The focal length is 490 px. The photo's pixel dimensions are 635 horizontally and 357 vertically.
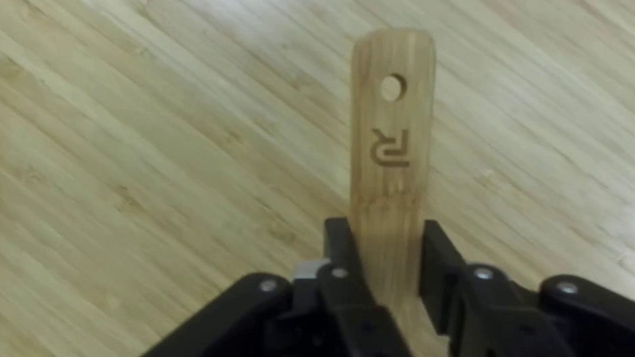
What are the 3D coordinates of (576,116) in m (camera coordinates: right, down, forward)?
(0.099, -0.024, 0.194)

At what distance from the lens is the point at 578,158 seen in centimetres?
19.5

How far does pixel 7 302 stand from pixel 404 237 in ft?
0.569

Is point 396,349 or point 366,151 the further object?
point 366,151

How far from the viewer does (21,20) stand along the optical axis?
202 millimetres

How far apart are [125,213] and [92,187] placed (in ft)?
0.058

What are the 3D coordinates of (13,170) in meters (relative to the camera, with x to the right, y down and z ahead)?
(-0.129, -0.004, 0.205)

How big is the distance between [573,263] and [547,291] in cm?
8.6

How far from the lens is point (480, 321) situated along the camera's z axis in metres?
0.108

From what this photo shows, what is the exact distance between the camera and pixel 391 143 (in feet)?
0.482

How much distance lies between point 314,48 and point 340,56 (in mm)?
11

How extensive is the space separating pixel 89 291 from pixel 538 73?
202 millimetres

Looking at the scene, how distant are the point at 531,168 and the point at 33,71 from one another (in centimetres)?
20.5

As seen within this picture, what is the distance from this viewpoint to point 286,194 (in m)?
0.201

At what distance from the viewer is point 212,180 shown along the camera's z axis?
0.662 ft

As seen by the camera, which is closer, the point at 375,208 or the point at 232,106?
the point at 375,208

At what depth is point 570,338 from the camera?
118mm

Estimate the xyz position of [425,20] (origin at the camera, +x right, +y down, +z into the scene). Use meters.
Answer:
(0.041, -0.061, 0.196)

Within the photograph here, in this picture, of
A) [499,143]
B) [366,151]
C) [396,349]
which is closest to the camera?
[396,349]

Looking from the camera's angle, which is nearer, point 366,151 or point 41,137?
point 366,151

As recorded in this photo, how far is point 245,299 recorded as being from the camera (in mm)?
112

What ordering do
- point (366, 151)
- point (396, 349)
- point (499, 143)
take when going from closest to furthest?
1. point (396, 349)
2. point (366, 151)
3. point (499, 143)

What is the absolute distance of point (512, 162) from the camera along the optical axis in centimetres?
19.6
